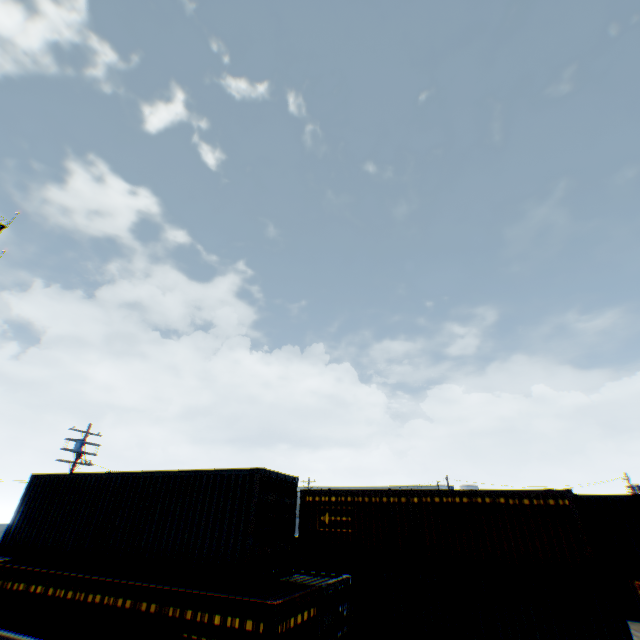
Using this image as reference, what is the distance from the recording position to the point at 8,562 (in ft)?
39.5

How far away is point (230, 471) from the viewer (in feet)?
35.2

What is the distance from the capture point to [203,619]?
7.75 m

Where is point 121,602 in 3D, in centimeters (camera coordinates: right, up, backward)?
(-542, -771, -873)

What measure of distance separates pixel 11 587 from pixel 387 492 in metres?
14.3

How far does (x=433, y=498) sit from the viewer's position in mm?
14734

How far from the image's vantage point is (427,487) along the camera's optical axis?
53781 mm

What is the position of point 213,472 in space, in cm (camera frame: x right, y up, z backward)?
(-365, -523, -1098)

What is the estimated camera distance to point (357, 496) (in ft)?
52.6

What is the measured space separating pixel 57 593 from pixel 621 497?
21.7 metres

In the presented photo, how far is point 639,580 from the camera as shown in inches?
698

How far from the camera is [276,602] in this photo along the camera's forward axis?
7281 millimetres

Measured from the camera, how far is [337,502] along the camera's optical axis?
53.3 feet

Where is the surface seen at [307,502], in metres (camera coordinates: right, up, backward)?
(-0.66, -9.58, -16.80)

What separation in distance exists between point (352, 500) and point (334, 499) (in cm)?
96
